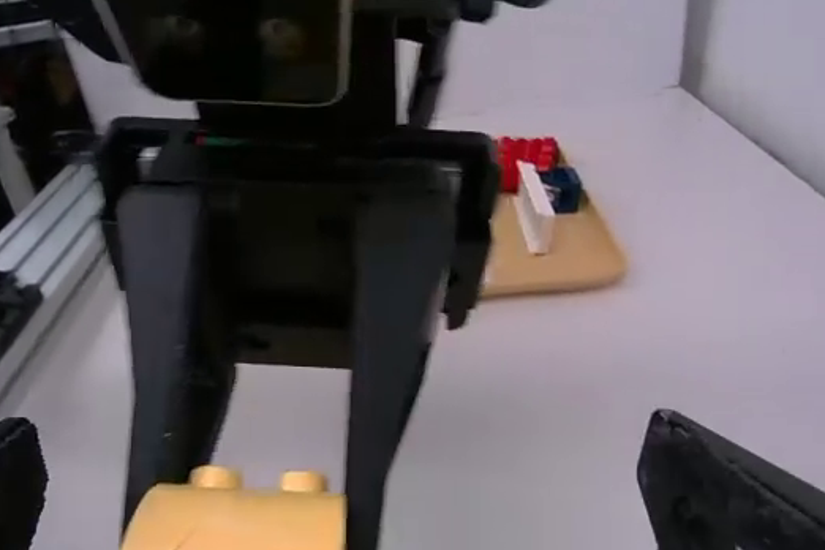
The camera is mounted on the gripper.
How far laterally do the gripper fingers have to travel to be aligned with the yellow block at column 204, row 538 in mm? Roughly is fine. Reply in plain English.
That's 19 mm to the left.
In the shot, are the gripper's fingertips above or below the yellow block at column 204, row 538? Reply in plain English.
In the shot, the gripper's fingertips are above the yellow block at column 204, row 538.
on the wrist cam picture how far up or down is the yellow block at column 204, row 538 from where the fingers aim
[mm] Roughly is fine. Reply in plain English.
The yellow block at column 204, row 538 is 6 mm down.
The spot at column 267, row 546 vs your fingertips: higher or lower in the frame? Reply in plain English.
In the frame, the spot at column 267, row 546 appears lower than the fingertips.
